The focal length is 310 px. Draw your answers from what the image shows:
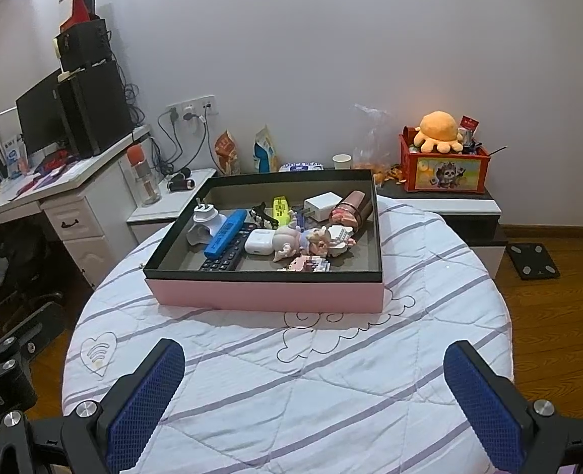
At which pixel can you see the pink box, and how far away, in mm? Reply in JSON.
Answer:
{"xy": [268, 295], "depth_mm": 330}

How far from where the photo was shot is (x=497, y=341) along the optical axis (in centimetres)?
25.7

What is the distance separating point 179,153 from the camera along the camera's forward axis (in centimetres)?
138.7

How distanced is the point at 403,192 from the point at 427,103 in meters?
0.394

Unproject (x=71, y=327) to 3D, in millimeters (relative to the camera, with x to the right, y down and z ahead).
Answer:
(-1221, 469, 1342)

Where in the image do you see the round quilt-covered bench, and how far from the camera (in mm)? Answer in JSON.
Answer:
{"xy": [298, 414], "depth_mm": 242}

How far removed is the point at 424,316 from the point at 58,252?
2527 mm

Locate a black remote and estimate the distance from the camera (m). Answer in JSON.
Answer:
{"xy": [222, 260], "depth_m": 0.402}

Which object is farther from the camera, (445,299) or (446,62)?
(446,62)

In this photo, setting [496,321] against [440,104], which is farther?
[440,104]

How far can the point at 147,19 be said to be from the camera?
39.48 inches

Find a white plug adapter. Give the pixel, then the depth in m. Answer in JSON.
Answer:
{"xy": [207, 217], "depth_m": 0.436}

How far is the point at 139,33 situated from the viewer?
1045 mm

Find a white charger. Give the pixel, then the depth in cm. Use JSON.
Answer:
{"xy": [322, 206], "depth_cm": 44.9}

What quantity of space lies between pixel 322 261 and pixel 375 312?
8.6 centimetres

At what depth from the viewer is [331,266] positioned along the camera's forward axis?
0.384 meters

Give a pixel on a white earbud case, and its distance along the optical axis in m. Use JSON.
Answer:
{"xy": [260, 242], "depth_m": 0.414}

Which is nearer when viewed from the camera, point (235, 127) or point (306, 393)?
point (306, 393)

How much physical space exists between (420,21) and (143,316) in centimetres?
125.4

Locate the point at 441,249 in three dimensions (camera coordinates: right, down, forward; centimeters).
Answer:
(19.7, 1.5, 37.7)

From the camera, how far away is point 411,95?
1080mm

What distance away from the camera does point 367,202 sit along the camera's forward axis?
1.402ft

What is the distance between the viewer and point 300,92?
115.4 cm
